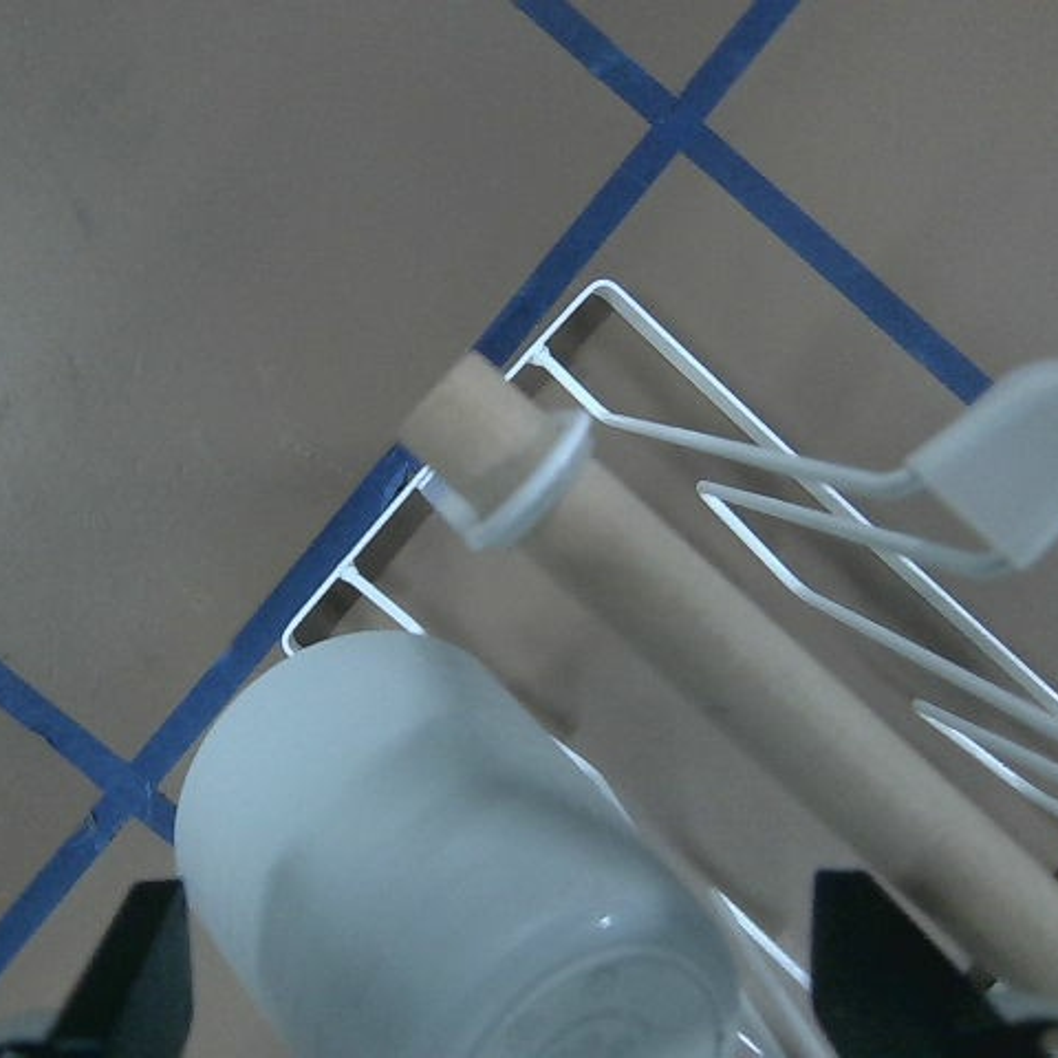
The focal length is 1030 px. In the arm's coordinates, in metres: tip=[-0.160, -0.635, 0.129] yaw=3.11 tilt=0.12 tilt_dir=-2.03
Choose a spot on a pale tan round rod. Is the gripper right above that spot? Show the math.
Pale tan round rod: at (600, 541)
Spot straight below the gripper: (492, 898)
Gap right in the picture ≈ 0.007 m
Gap up in the picture ≈ 0.056 m
Picture right, in the arm's axes = (cos(yaw), sin(yaw)) = (cos(3.11), sin(3.11)) = (-1.000, 0.032)
Picture up, in the arm's axes = (-sin(yaw), cos(yaw)) = (-0.032, -1.000)
Move = gap right × picture right + gap up × picture up = 0.007 × (-1.000, 0.032) + 0.056 × (-0.032, -1.000) = (-0.009, -0.056) m
New position = tip + move = (-0.160, -0.635) + (-0.009, -0.056) = (-0.169, -0.691) m
Length of the move = √((-0.009)² + (-0.056)²) = 0.057 m
Lined up (within 0.02 m)? 0.057 ≥ 0.02, so no
